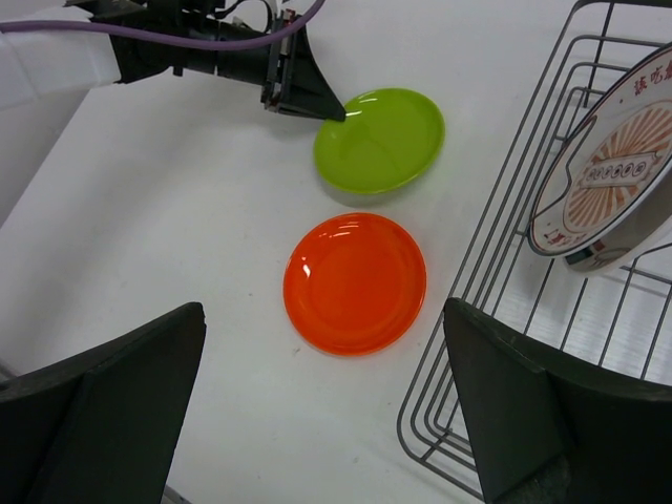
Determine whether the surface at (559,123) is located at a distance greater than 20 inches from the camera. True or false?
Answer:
False
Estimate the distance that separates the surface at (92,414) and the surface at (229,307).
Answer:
Just about 15.7 inches.
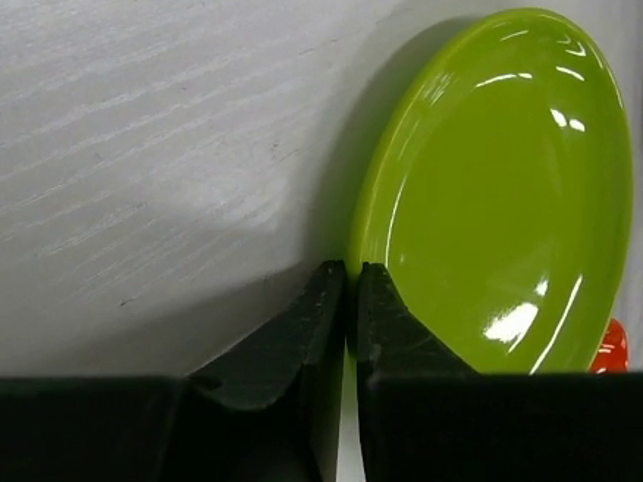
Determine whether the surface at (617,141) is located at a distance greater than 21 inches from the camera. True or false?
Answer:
False
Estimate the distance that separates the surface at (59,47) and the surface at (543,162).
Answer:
Just about 6.4 inches.
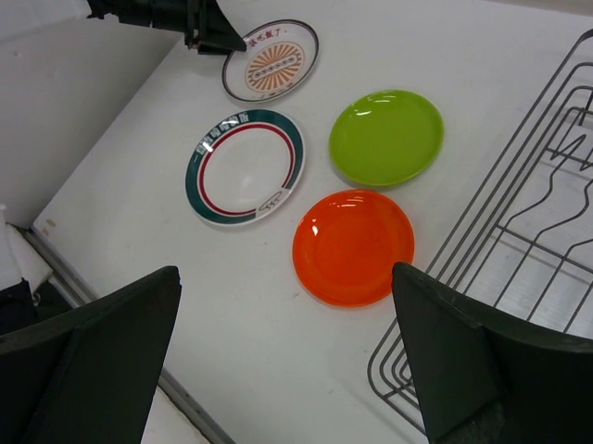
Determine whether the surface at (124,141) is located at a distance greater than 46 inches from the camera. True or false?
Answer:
False
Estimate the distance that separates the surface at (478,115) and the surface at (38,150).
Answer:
Just about 30.1 inches.
